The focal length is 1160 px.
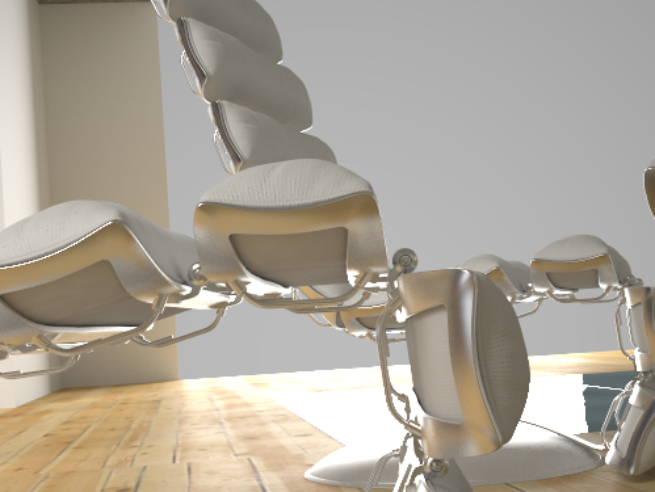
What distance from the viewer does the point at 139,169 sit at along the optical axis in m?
7.51

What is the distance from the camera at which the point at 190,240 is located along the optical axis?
1148 mm

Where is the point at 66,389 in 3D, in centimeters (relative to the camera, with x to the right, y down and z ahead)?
(-161, 88, 715)

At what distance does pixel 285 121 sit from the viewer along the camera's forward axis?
94.9 inches

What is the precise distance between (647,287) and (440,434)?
3.45 ft

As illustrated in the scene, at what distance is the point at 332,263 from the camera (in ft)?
2.80

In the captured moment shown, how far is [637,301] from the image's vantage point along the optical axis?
1.79 m

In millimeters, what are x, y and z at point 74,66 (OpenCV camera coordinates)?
(-1618, -1145, 7505)

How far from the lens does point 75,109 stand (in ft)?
24.6

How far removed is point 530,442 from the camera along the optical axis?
2.00 metres

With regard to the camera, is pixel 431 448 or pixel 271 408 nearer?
pixel 431 448

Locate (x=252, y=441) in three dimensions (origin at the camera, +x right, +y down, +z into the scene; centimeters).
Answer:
(-19, 48, 286)

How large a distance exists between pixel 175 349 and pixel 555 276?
580 centimetres

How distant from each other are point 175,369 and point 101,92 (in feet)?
6.02

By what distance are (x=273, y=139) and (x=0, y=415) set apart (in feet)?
10.0

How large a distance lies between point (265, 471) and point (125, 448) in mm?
792

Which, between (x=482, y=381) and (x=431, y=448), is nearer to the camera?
(x=482, y=381)

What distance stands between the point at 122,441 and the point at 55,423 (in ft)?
3.30

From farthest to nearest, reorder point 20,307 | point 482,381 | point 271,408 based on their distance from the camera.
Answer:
point 271,408, point 20,307, point 482,381

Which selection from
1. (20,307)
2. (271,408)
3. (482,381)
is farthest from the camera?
(271,408)

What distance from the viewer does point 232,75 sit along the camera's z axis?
2.07 meters

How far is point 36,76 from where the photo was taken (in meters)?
7.05
